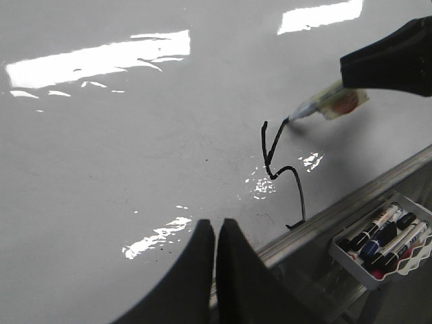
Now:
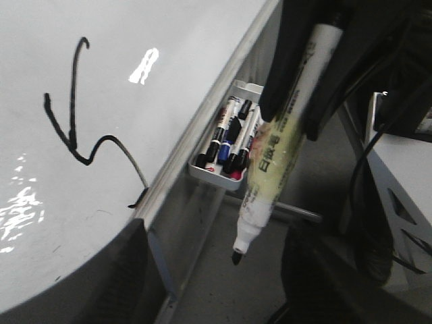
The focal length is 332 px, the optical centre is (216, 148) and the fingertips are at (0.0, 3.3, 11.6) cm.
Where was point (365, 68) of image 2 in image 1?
out of view
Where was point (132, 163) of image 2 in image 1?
[300, 196]
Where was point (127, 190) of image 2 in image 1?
[290, 212]
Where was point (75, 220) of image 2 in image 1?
[250, 211]
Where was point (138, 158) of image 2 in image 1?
[305, 194]
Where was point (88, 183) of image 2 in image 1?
[267, 191]
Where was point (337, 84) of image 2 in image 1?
out of view
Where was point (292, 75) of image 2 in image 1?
out of view
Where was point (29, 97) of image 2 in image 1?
[256, 119]
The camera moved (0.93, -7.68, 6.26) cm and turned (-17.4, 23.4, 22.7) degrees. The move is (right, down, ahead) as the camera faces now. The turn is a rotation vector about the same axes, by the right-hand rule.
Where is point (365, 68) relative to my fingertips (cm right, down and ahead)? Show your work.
Same point in image 1: out of view, so can't triangulate
Depth ≈ 14.4 cm
Right of the camera = (x − centre x) × depth ÷ focal length = (365 − 216) × 14.4 ÷ 332 = 6.5 cm
Down from the camera = (y − centre y) × depth ÷ focal length = (68 − 148) × 14.4 ÷ 332 = -3.5 cm
Offset = (right, down, depth) − fingertips = (6.5, -3.5, 14.4) − (0.0, 3.3, 11.6) = (6.5, -6.8, 2.8) cm
Between the fingers? no
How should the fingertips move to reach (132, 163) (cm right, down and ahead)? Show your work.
Same point in image 1: (300, 196)
Lens distortion: small
With the camera's turn undone = (300, 196) rotated by (17.4, -23.4, -22.7) degrees = (157, 87)
Disparity in y = 87 − 163 = -76 px
Pixels from centre = 87 − 148 = -61 px
Depth = (focal length × move down − pixels from centre × move ahead) ÷ disparity = (332 × (-7.68) − (-61) × 6.26) ÷ (-76) = (-2549.76 − (-381.86)) ÷ (-76) = -2167.9 ÷ (-76) = 28.5 cm
Right of the camera = (x − centre x) × depth ÷ focal length = (132 − 216) × 28.5 ÷ 332 = -7.2 cm
Down from the camera = (y − centre y) × depth ÷ focal length = (163 − 148) × 28.5 ÷ 332 = 1.3 cm
Offset = (right, down, depth) − fingertips = (-7.2, 1.3, 28.5) − (0.0, 3.3, 11.6) = (-7.2, -2.0, 16.9) cm
Between the fingers? no
